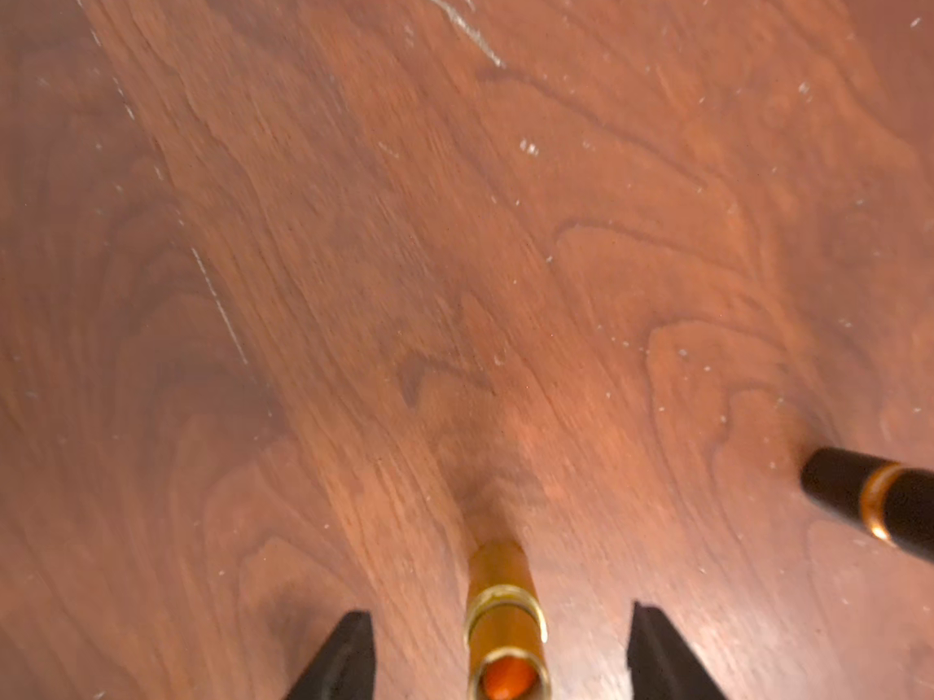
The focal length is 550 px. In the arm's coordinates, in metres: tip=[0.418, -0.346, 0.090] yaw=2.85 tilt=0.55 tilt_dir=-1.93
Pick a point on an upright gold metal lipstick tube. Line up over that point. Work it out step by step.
Upright gold metal lipstick tube: at (505, 647)
Where the gripper would land: (499, 515)
Error right in the image ≈ 0.000 m
Error up in the image ≈ -0.011 m
Image right, in the arm's axes = (cos(yaw), sin(yaw)) = (cos(2.85), sin(2.85)) = (-0.958, 0.287)
Image up, in the arm's axes = (-sin(yaw), cos(yaw)) = (-0.287, -0.958)
Move = error right * image right + error up * image up = 0.000 * (-0.958, 0.287) + (-0.011) * (-0.287, -0.958) = (0.003, 0.011) m
Target = tip + move = (0.418, -0.346) + (0.003, 0.011) = (0.421, -0.335) m
Distance to move = sqrt(0.003^2 + 0.011^2) = 0.011 m
Already lined up (within 0.02 m)? 0.011 < 0.02, so yes
